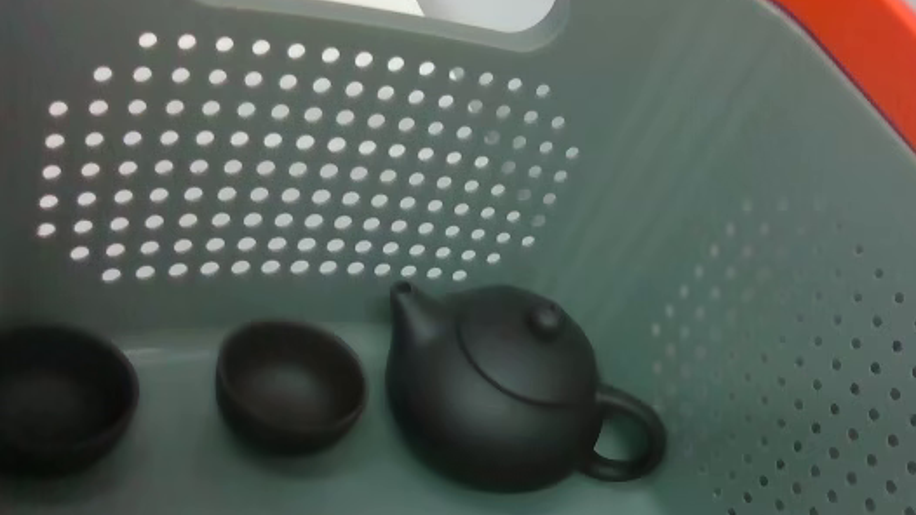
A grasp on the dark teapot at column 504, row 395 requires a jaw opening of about 86 mm.
